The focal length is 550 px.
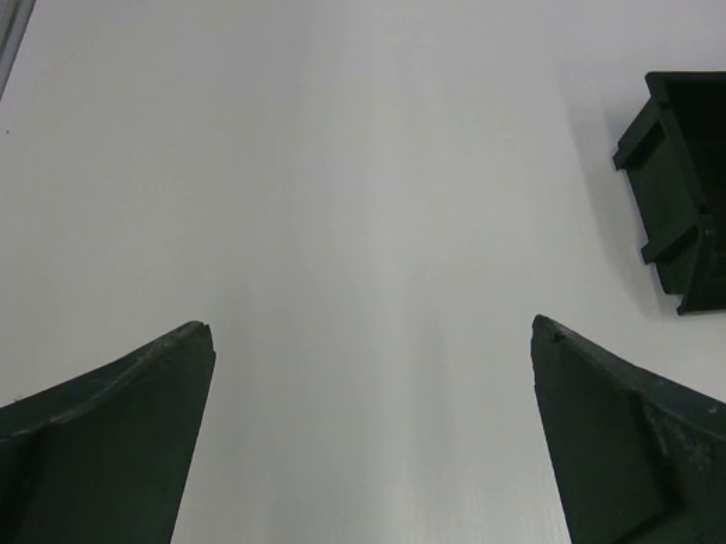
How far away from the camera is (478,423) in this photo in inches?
14.77

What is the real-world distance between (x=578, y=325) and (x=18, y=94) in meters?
0.518

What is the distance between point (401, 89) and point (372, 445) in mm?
313

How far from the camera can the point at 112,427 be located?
3.68 inches

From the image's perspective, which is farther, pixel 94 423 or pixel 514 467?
pixel 514 467

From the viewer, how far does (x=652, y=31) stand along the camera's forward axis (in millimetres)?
539

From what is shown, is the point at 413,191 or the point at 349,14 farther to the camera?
the point at 349,14

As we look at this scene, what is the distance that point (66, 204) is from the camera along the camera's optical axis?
0.439 meters

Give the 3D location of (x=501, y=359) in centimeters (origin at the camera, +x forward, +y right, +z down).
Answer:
(39.5, 10.1, 6.3)

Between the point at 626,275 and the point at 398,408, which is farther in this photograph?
the point at 626,275

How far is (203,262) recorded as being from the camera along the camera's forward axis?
420 millimetres

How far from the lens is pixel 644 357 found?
397mm

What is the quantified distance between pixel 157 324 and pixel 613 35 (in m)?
0.504

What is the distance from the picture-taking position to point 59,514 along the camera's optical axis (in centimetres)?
7.8

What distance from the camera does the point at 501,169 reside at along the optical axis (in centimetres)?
46.4

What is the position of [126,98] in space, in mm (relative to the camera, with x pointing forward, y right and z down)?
(485, -212, -156)

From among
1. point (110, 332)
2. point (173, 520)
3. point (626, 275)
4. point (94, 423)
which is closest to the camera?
point (94, 423)

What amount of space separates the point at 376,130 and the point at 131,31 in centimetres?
26.0

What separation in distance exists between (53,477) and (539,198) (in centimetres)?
43.1

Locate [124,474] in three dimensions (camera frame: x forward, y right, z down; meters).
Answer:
(0.098, -0.043, 0.036)

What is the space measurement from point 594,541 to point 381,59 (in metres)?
0.479

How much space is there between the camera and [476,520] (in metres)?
0.350

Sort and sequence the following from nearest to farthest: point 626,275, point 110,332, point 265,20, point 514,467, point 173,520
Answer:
point 173,520, point 514,467, point 110,332, point 626,275, point 265,20
